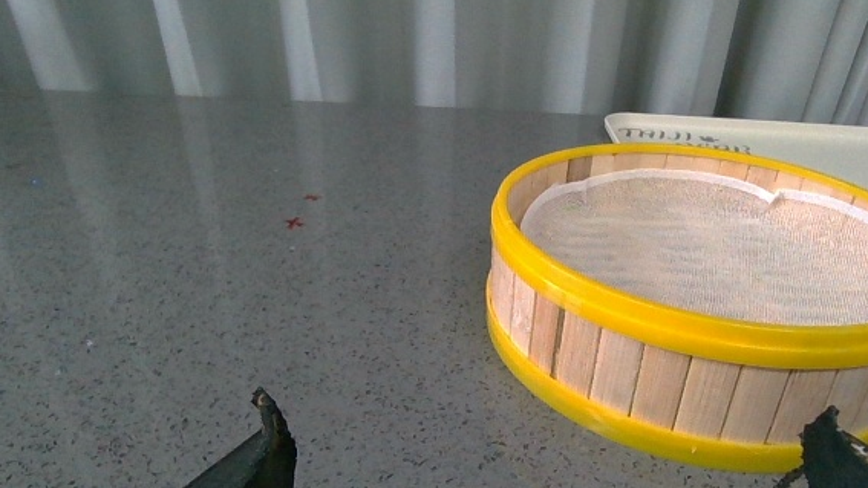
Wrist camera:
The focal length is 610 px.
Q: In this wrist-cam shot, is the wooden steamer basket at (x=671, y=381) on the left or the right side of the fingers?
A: right
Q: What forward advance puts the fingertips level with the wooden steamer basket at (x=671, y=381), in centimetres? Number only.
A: 10.4
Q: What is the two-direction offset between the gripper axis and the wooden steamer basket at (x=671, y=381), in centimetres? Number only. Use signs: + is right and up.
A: [5.8, -6.4]
